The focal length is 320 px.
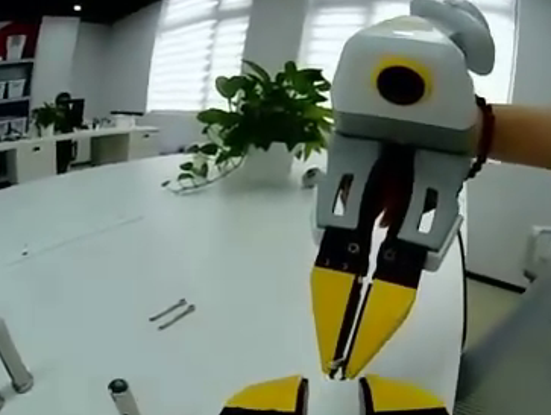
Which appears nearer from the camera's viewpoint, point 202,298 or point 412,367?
point 412,367

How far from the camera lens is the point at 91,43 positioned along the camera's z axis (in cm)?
433.4

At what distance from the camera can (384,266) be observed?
0.135 metres

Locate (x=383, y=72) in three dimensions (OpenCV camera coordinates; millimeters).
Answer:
(46, -62, 129)

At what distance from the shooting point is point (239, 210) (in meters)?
0.682

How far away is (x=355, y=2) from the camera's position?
226.2 cm

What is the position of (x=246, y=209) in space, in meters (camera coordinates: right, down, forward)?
(-0.063, 0.003, 0.696)

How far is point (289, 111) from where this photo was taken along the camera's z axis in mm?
833

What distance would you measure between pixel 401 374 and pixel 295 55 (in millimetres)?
2818

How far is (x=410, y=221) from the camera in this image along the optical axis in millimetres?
144

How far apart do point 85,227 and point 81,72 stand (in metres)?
5.353

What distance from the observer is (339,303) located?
134 millimetres

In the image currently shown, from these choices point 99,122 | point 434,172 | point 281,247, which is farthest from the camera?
point 99,122

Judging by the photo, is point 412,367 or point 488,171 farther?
point 488,171

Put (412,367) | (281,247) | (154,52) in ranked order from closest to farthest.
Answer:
(412,367), (281,247), (154,52)

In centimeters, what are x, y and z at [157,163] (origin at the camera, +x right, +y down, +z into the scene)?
(-45.5, -17.2, 116.2)

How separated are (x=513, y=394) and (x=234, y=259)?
0.387 metres

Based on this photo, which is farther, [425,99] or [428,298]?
[428,298]

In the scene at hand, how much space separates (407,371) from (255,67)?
827 mm

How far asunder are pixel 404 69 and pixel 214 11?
12.681 ft

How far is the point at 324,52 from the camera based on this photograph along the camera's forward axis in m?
2.506

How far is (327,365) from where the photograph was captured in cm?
12.4

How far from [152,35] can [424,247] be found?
15.917ft
